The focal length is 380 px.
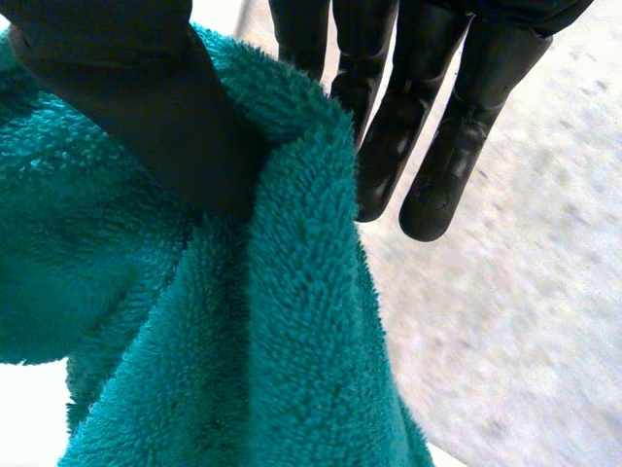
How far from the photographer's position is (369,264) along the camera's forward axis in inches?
26.68

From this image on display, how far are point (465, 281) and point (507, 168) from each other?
0.18m

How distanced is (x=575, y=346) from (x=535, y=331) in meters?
0.05

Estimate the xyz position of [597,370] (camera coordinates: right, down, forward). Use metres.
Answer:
(0.373, 0.180, 0.489)

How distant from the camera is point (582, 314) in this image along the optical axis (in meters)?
0.50

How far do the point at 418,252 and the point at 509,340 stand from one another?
18.3 cm

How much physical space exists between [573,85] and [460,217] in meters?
0.23

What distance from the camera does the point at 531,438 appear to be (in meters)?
0.52

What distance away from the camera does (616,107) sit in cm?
49.6

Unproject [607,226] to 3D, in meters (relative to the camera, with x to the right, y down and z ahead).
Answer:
(0.391, -0.005, 0.493)

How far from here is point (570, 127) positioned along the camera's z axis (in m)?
0.52

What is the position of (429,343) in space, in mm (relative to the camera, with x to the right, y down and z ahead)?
(194, 181, 609)

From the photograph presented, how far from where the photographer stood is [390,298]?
0.65 metres

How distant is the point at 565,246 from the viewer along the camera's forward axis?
1.699 feet

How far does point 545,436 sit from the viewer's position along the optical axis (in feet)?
1.69

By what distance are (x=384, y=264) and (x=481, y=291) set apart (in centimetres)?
16.0

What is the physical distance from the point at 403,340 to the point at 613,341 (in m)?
0.28

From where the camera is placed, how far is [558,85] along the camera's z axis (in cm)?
53.4
